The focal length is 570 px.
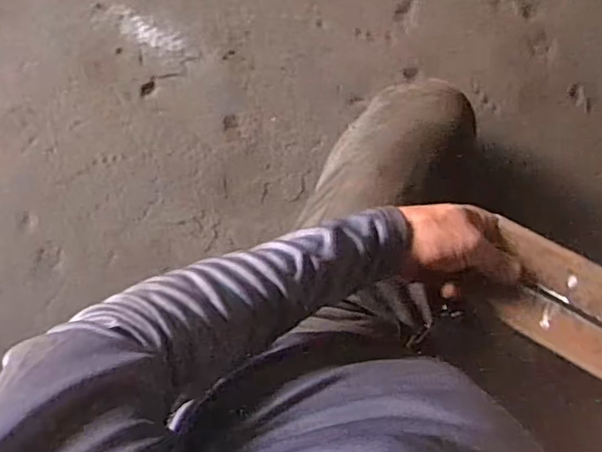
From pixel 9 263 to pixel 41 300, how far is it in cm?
6.5

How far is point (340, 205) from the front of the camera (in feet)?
1.98

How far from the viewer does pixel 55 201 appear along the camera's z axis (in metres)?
0.81

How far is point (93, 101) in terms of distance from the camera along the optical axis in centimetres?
80.1

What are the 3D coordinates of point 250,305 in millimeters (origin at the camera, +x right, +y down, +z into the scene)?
(-35, 57, 407)

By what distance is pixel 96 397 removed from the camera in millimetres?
261

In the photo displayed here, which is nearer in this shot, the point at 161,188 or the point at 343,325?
the point at 343,325

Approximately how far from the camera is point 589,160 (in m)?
0.92

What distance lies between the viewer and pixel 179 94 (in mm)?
807

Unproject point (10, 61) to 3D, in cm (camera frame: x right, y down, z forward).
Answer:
(-37.5, -21.2, 79.8)

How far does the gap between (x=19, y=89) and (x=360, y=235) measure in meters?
0.57

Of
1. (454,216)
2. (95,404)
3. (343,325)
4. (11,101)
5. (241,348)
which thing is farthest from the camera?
(11,101)

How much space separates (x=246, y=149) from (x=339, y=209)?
25.5 centimetres

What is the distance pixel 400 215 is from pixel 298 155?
37.2 centimetres

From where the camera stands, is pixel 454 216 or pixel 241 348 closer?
pixel 241 348

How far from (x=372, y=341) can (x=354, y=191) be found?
0.538ft

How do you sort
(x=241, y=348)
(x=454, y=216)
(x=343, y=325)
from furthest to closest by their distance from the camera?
(x=343, y=325) > (x=454, y=216) > (x=241, y=348)

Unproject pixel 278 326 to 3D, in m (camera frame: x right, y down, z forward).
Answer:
(-0.016, 0.076, 0.431)

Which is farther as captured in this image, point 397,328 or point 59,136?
point 59,136

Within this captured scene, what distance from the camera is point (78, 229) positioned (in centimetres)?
80.6

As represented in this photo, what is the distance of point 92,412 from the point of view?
0.26m

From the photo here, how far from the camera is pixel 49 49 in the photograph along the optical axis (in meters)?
0.80

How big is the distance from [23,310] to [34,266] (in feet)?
0.19
